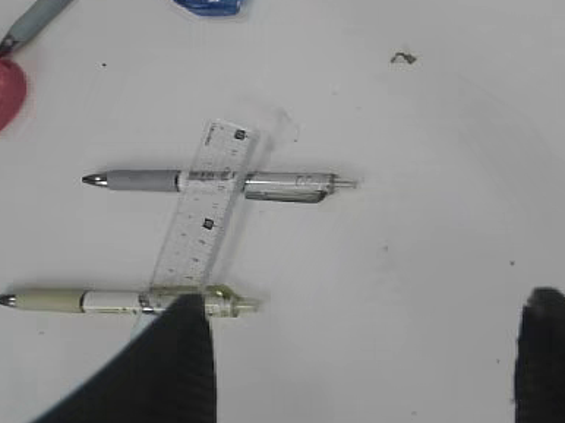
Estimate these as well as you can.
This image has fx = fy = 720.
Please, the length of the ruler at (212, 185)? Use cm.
Estimated 9.2 centimeters.
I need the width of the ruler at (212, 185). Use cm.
It measures about 3.0 centimeters.
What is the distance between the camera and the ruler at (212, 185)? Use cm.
Its depth is about 38.2 centimeters.
